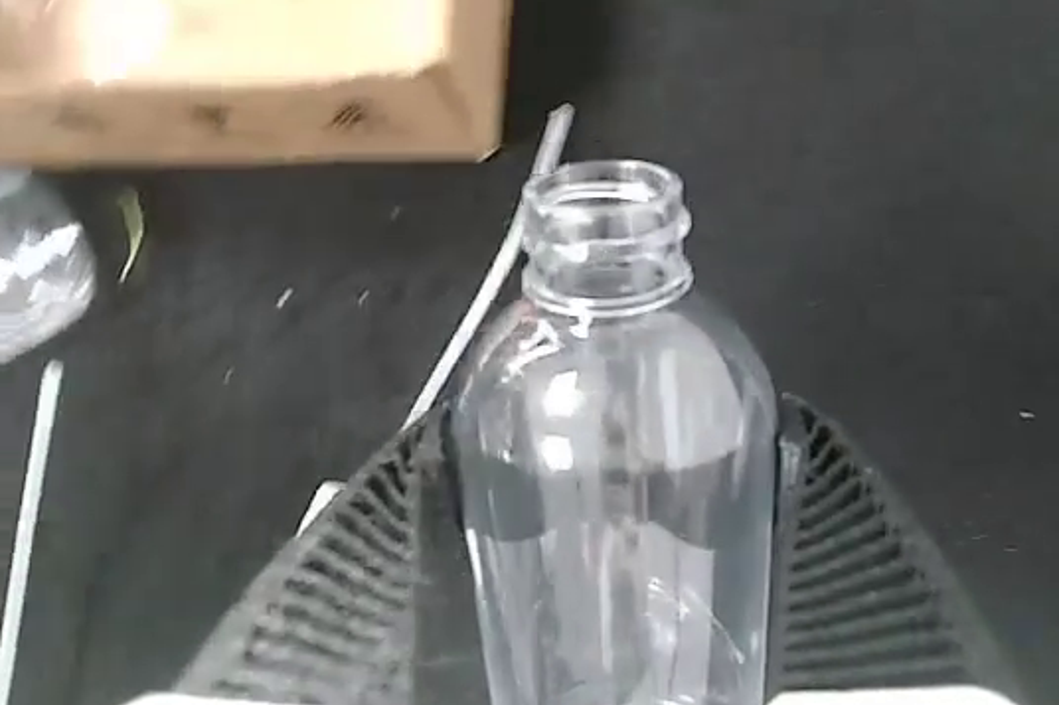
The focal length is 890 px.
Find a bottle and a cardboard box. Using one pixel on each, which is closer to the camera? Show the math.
Bottle: at (46, 253), depth ≈ 21.7 cm
Cardboard box: at (208, 10), depth ≈ 24.1 cm
Depths: 21.7 < 24.1
Closer: bottle
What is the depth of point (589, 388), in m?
0.113
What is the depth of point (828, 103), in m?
0.219
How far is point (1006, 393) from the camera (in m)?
0.203
